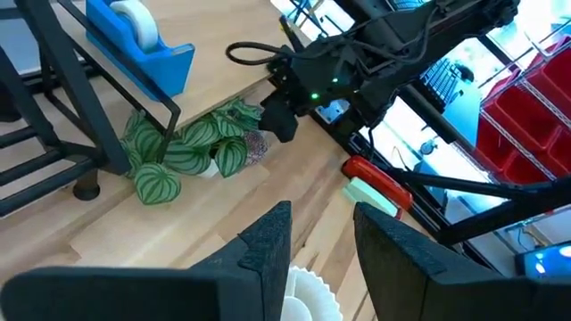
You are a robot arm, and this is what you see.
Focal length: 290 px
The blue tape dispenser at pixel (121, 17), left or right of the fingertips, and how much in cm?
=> 17.6 centimeters left
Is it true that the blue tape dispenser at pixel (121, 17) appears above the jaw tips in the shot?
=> Yes
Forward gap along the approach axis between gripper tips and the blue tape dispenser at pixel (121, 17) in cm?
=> 21.8 centimeters
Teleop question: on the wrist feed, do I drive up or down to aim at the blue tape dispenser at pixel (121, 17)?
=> Up
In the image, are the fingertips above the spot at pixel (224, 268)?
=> Yes
